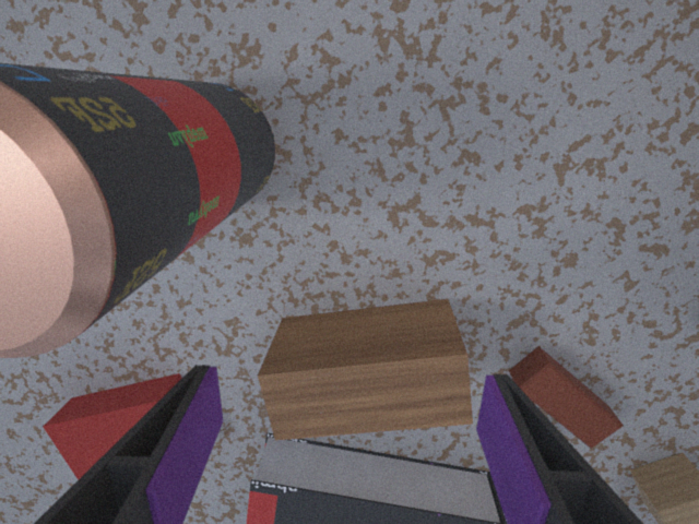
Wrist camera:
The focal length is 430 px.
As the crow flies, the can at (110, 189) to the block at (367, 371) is 12 centimetres.
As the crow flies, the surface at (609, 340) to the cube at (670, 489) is 9 centimetres.
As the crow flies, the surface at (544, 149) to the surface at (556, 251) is 5 centimetres.
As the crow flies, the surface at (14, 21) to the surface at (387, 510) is 28 centimetres.
